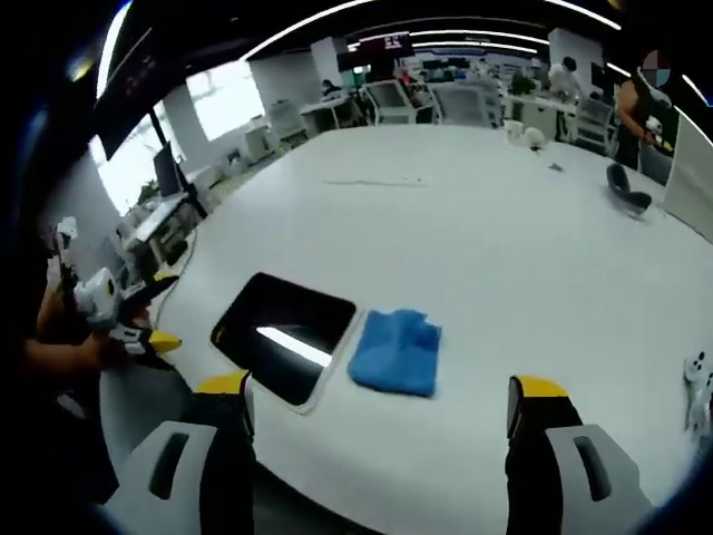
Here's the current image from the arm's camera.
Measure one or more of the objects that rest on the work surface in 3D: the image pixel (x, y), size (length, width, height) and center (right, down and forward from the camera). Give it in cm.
blue cloth: [397, 351]; [9.3, 9.1, 2.5]; [4.5, 9.3, 24.5] cm

